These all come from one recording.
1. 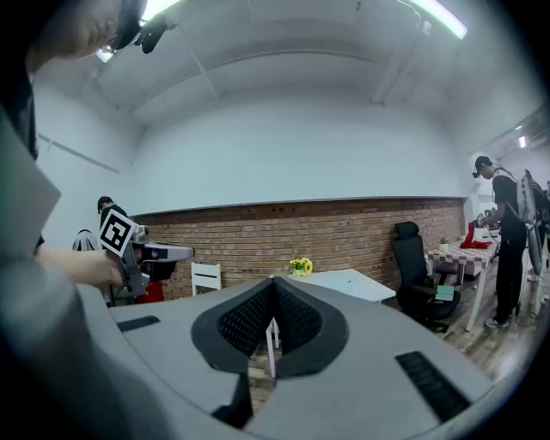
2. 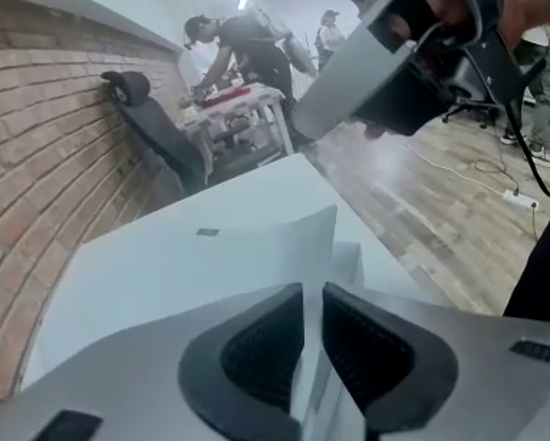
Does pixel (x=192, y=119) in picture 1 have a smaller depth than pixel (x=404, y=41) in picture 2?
no
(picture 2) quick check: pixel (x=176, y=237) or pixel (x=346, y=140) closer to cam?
pixel (x=176, y=237)
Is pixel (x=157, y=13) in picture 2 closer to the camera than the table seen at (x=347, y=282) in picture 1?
no
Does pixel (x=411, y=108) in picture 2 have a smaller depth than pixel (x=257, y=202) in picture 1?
yes
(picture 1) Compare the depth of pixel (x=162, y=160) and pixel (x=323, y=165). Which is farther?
pixel (x=162, y=160)
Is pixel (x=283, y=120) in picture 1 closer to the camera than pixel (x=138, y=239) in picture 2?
no
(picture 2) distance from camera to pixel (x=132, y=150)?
85 centimetres
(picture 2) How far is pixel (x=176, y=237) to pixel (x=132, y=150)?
75 centimetres
